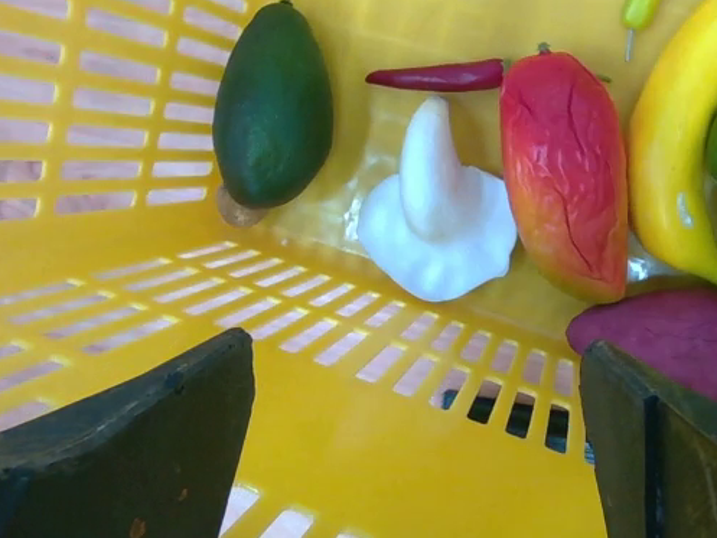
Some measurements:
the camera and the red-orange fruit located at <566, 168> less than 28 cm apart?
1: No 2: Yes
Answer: 2
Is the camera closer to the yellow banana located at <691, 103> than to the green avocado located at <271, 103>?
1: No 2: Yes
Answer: 2
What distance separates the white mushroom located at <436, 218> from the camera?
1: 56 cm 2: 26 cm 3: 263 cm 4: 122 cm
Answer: 2
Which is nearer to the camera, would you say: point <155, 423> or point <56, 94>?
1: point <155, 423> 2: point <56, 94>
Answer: 1
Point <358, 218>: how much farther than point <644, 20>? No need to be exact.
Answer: 6 cm
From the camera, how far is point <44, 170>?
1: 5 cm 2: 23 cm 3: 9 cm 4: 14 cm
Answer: 2
